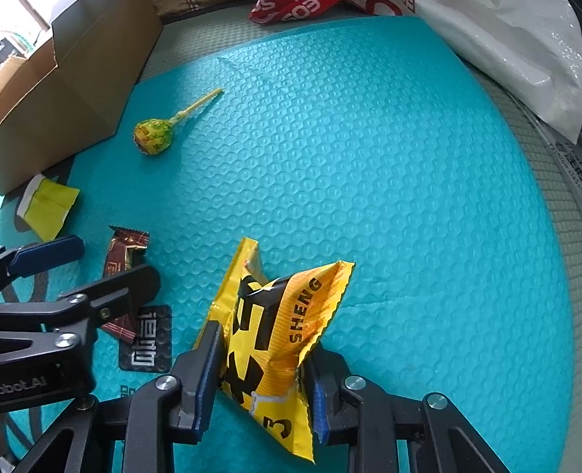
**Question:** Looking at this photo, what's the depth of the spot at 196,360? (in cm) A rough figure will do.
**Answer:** The depth is 8 centimetres.

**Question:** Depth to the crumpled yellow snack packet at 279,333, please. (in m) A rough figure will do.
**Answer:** That's 0.08 metres.

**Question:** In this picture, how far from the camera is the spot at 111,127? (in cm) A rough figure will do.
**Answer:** Roughly 19 centimetres from the viewpoint.

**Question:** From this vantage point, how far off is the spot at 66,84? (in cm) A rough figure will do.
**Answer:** Estimated at 13 centimetres.

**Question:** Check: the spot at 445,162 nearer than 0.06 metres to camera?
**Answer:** no

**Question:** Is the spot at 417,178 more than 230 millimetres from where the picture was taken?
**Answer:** no

